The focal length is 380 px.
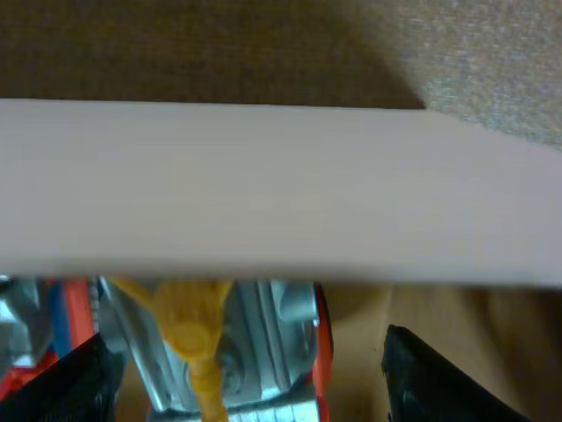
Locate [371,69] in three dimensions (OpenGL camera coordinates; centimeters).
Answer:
(3.0, 4.7, -12.8)

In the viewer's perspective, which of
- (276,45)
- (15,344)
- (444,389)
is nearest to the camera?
(444,389)

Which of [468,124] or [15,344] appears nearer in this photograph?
[15,344]

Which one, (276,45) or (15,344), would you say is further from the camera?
(276,45)

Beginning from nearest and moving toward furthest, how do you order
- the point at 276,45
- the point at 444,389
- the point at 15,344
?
the point at 444,389 < the point at 15,344 < the point at 276,45

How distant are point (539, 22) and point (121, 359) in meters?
0.160

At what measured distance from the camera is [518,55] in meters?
0.132

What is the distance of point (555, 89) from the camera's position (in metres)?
0.138

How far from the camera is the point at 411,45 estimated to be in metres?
0.127

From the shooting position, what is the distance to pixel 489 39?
0.423 feet

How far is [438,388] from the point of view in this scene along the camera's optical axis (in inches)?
2.80

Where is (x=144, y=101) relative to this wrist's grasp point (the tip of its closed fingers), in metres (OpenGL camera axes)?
(-0.036, 0.071, -0.029)

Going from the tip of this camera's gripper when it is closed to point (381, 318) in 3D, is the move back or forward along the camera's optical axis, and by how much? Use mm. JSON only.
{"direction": "forward", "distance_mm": 71}

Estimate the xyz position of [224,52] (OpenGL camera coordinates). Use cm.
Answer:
(-1.9, 5.1, -12.1)

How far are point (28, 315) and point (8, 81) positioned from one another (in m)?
0.078

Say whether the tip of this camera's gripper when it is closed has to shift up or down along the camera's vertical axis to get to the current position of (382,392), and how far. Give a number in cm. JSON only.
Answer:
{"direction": "down", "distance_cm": 5.0}

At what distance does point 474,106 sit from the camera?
0.450ft

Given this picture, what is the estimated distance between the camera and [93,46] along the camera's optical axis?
0.116m

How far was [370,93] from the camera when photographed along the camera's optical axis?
0.131 m

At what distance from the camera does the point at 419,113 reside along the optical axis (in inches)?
5.32

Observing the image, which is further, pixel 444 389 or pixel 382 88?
pixel 382 88

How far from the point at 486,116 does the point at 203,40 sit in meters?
0.101

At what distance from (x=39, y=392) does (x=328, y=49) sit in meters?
0.119

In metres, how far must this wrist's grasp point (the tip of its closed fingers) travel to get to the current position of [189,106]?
0.077

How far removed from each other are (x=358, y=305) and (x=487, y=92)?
0.092 m

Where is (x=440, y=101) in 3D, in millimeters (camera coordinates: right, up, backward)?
(54, 37, -135)

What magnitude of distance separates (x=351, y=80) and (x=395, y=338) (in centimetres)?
8.2
